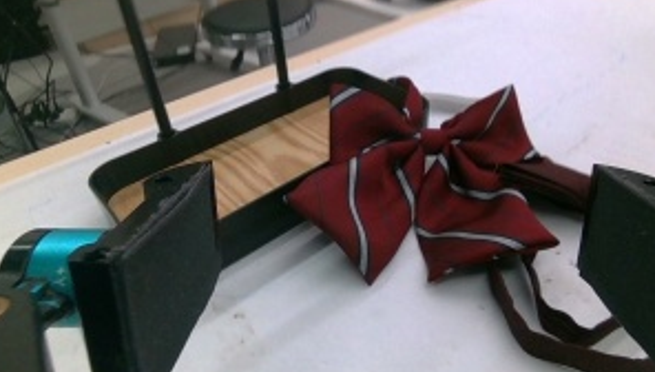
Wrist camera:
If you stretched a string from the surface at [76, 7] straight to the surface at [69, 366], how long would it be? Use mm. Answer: 1696mm
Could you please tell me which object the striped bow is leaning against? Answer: The black-rimmed tray
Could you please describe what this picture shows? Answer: Between two black gripper jaws, a dark red bow with pale stripes and a strap lies beside a black tray with a wooden base on a white table, with a round stool in the background.
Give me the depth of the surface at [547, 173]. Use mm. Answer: 250mm
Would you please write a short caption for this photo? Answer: A dark red striped bow rests against a wooden-bottomed black tray on a white table.
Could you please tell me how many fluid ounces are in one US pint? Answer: There are 16 US fluid ounces in one US pint.
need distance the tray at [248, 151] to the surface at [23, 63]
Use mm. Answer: 2544mm
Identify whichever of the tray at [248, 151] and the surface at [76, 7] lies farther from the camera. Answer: the surface at [76, 7]
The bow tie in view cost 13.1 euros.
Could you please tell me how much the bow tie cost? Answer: The bow tie cost 13.1 euros.
